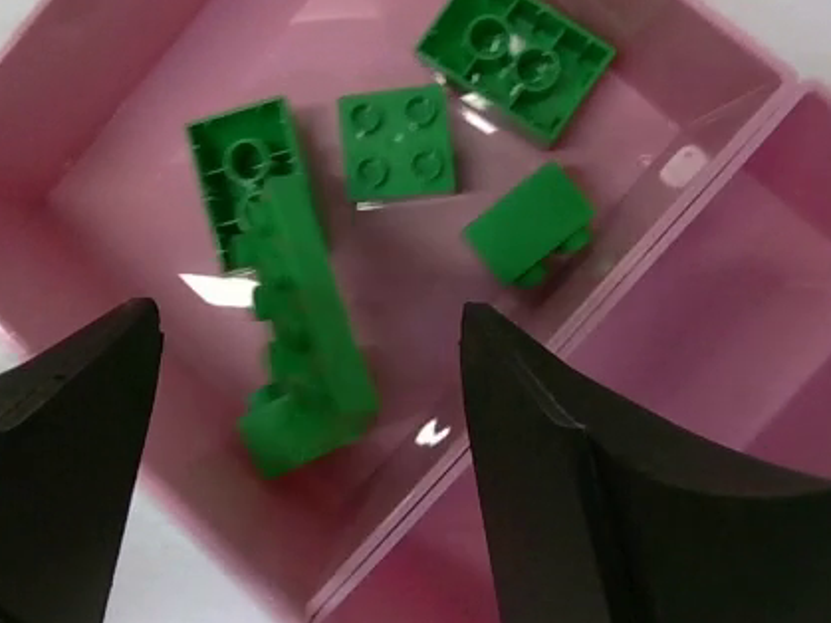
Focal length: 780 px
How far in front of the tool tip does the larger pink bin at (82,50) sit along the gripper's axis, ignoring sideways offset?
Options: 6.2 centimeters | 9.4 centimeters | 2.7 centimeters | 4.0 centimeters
9.4 centimeters
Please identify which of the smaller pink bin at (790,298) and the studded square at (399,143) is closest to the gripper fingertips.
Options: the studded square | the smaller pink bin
the studded square
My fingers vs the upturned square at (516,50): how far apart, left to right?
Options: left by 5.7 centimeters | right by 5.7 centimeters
right by 5.7 centimeters
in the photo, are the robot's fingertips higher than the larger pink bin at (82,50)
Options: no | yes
no
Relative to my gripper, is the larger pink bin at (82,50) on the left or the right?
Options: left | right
left
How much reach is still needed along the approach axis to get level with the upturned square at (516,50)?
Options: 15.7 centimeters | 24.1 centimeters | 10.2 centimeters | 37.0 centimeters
10.2 centimeters
